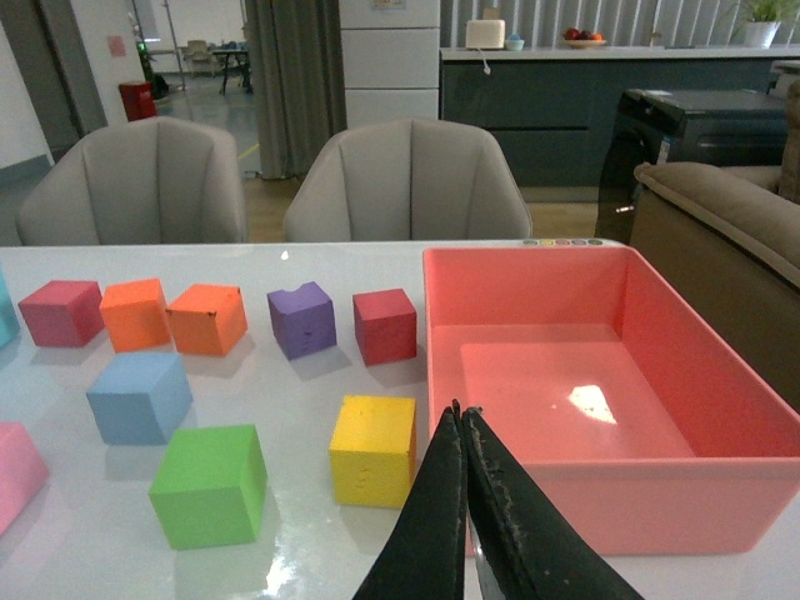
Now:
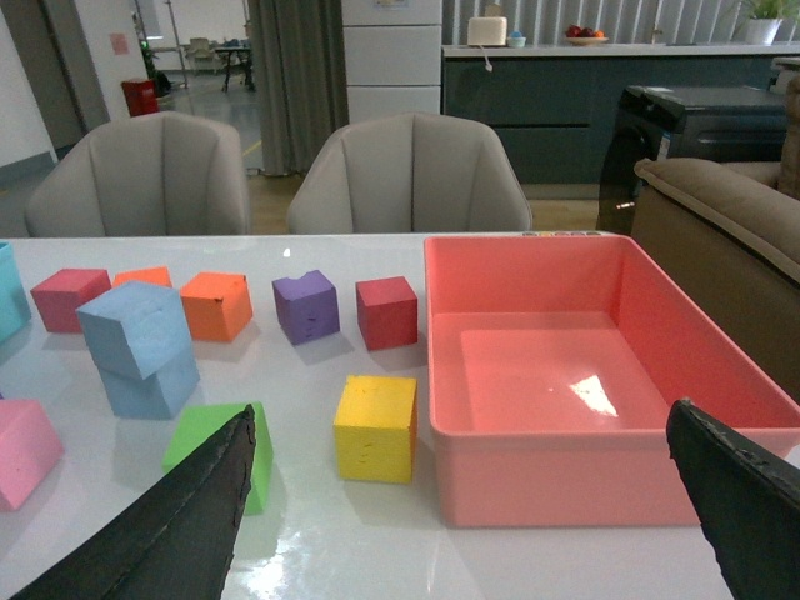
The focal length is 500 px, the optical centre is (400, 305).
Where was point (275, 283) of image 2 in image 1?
[270, 295]
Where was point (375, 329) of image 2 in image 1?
[373, 343]
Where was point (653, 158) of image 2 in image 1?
[652, 162]
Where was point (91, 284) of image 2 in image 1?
[81, 296]
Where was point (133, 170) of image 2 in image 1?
[127, 176]
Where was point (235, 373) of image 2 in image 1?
[229, 389]
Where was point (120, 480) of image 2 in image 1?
[107, 506]
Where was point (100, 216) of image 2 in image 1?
[94, 223]
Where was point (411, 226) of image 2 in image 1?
[410, 233]
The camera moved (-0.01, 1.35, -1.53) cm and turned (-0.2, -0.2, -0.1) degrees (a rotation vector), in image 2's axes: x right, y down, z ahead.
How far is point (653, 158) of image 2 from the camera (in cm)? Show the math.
In image 1: (652, 162)
Lens distortion: small
Corrected for the turn = (652, 162) rotated by (0.2, 0.2, 0.1) degrees = (655, 160)
Parallax in x = 655 - 653 = 2 px, too small to triangulate
Estimated depth ≈ 182.4 cm
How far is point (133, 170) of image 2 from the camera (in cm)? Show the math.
In image 1: (127, 176)
Lens distortion: small
Corrected for the turn = (127, 176) rotated by (0.2, 0.2, 0.1) degrees = (129, 174)
Parallax in x = 129 - 133 = -4 px, too small to triangulate
Estimated depth ≈ 106.0 cm
